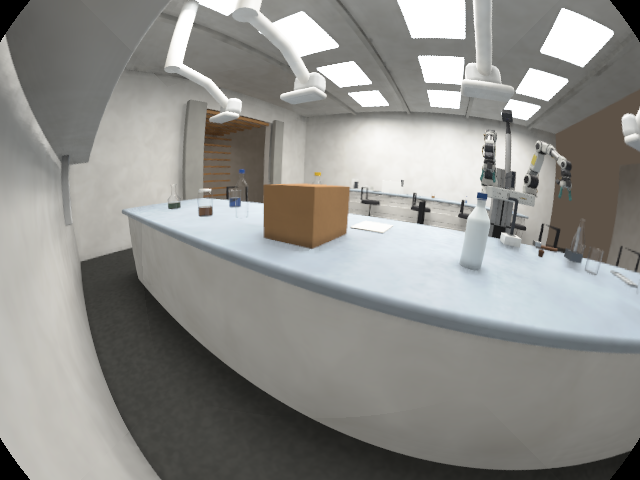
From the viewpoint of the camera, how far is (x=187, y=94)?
3.306m

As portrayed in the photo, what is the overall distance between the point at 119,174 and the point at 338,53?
4086 millimetres

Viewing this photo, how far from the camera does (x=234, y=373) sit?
44.62 inches

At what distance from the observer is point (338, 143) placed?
6445 millimetres

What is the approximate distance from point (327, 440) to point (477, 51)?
2290 mm

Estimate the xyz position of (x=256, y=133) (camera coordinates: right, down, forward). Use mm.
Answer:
(-2452, -4113, 7870)

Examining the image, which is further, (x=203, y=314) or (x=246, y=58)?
(x=246, y=58)

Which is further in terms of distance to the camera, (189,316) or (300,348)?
(189,316)

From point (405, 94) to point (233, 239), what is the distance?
16.594 ft

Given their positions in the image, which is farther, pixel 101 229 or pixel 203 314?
pixel 101 229

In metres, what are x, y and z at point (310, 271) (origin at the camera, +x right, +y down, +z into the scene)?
(-0.026, 0.086, 0.612)

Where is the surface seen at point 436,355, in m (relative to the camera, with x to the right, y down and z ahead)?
(0.312, 0.309, 0.497)

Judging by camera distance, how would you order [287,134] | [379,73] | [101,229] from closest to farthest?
1. [101,229]
2. [379,73]
3. [287,134]

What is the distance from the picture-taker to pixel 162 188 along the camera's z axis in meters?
3.445

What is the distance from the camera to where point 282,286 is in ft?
2.373

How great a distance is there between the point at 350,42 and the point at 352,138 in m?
3.864

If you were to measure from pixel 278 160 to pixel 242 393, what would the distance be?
5.669 m

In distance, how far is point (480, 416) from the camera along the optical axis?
1.432ft

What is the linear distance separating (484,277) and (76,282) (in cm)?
285.0

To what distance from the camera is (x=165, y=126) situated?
315.5 centimetres

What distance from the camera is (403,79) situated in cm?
334.9

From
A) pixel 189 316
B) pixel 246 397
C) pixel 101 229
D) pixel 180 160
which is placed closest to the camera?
pixel 246 397

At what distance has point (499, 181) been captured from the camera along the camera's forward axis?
53.99 inches
